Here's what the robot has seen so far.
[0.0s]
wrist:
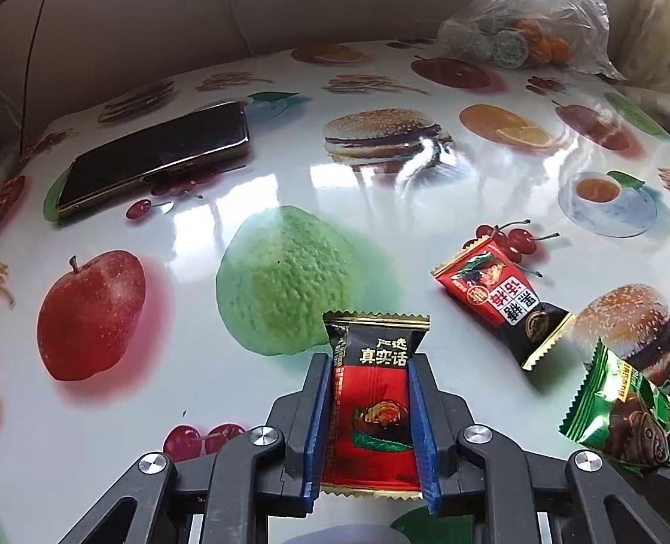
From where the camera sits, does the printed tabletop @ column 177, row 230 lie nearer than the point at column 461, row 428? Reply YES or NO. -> NO
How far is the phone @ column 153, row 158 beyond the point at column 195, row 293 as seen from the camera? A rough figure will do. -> 6 cm
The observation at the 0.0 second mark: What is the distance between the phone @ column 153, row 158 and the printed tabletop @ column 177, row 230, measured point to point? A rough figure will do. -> 8 cm
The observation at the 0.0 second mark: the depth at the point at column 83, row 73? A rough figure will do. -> 31 cm
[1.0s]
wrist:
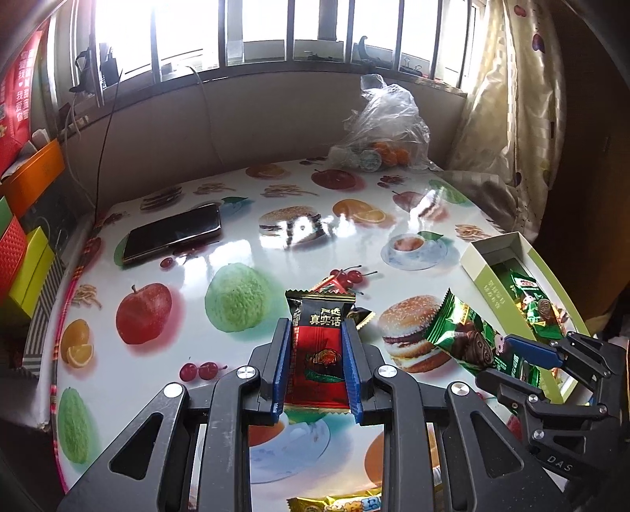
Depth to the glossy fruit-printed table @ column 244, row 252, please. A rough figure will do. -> 29 cm
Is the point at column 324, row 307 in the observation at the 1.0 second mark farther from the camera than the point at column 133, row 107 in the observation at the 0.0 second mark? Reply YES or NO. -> NO
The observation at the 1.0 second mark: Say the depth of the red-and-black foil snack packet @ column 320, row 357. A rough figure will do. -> 11 cm
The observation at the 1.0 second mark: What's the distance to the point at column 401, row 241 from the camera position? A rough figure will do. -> 31 cm
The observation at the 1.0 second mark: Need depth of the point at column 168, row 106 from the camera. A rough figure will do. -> 34 cm
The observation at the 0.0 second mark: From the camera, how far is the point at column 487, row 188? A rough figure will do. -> 22 cm
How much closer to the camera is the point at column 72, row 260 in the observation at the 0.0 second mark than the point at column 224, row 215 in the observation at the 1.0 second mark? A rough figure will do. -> 15 cm
